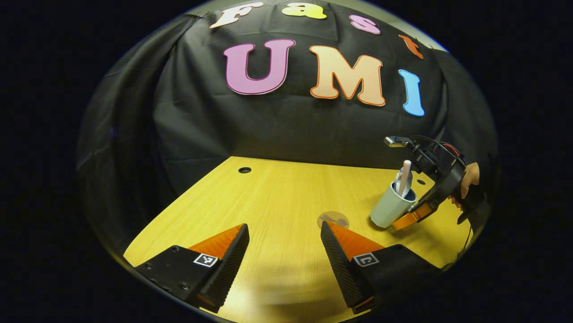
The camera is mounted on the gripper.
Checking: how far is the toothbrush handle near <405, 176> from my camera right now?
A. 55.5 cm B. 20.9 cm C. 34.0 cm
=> B.
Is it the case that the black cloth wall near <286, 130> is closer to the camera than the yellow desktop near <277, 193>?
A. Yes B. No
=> B.
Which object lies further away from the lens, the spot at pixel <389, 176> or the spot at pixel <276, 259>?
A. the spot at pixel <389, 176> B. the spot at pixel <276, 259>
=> A.
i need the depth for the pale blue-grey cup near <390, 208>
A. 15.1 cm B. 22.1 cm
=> B.
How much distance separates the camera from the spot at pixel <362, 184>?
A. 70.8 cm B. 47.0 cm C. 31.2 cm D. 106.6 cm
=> B.
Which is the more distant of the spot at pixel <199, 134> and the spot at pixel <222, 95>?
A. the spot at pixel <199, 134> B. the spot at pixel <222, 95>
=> A.
